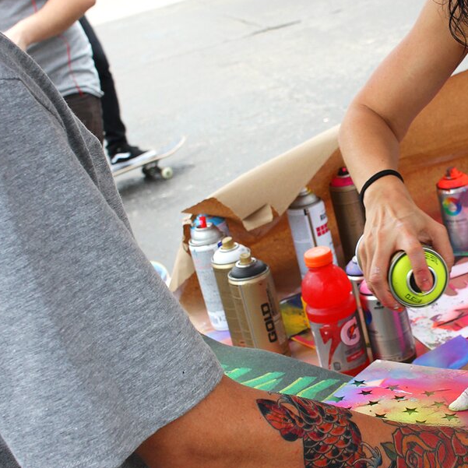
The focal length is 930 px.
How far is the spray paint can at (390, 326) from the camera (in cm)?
197.0
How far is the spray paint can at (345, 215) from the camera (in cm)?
240.0
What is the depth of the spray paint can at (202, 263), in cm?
226.2
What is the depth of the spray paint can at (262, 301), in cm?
205.5
